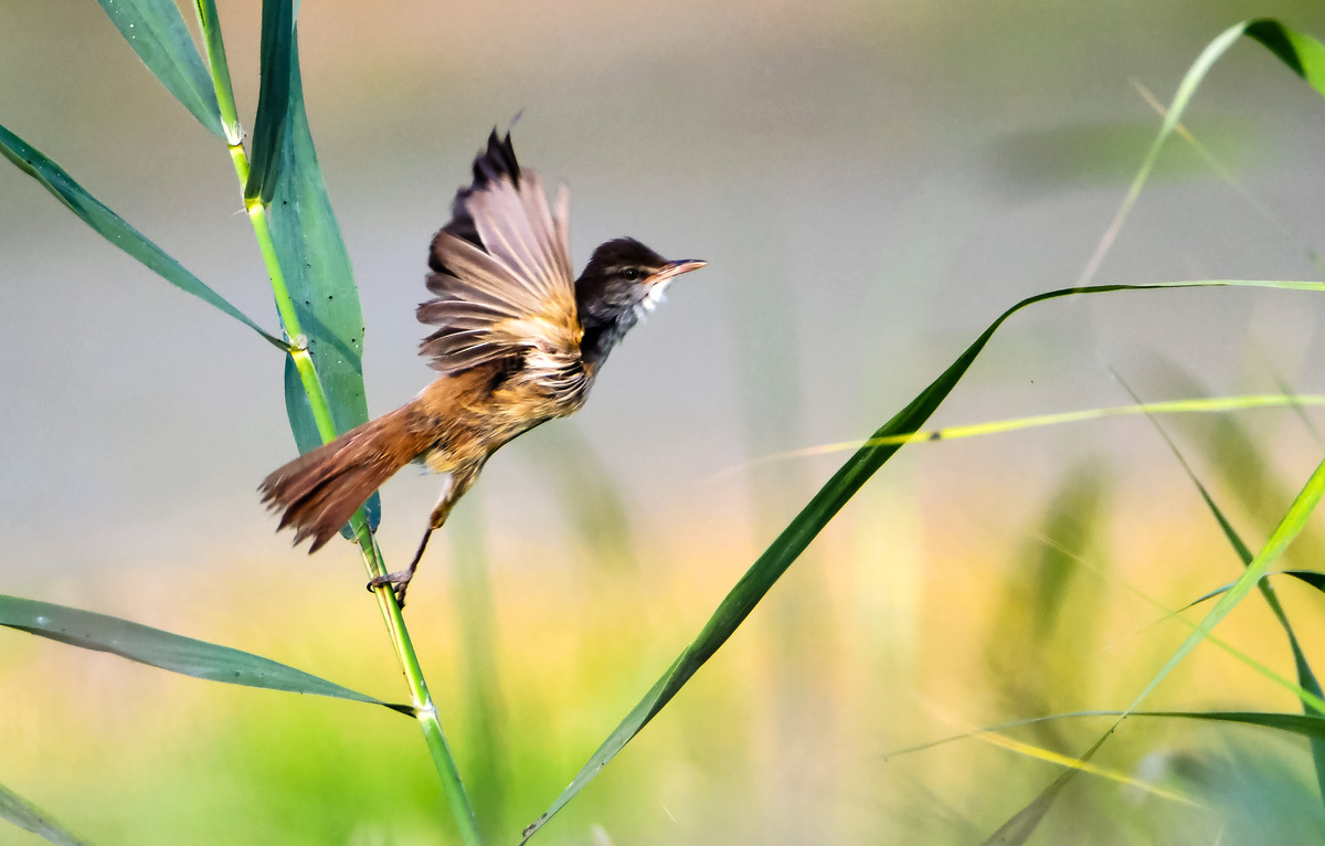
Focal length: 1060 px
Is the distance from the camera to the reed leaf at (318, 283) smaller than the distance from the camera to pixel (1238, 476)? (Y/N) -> Y.
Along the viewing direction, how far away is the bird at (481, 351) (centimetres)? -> Roughly 38.4 centimetres.
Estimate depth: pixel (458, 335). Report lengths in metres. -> I'd estimate 0.367 metres.
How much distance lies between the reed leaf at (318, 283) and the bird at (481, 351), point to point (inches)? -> Around 2.9 inches, point to point.
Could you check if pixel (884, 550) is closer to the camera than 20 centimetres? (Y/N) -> N.
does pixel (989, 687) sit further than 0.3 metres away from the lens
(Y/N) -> Y.
